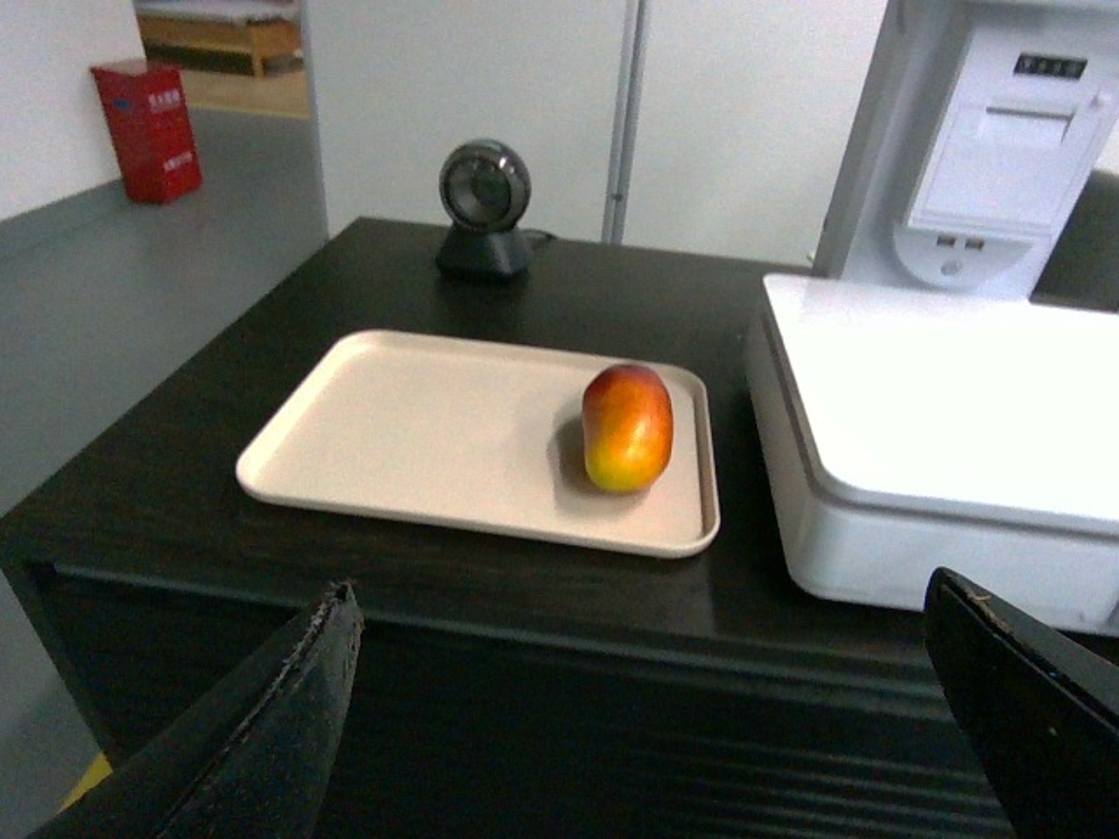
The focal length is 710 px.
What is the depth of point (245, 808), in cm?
7.1
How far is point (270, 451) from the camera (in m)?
0.462
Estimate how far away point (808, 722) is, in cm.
38.4
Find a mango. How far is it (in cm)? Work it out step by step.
Location: (626, 406)
Edge pixels: (583, 428), (672, 428)
Apparent span = 672 - 583 = 89 px
Physical span ≈ 5.7 cm
Depth = focal length · physical span / apparent span = 710 · 5.7 / 89 = 45.5 cm
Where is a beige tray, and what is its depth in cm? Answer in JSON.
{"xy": [451, 432], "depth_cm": 49.9}
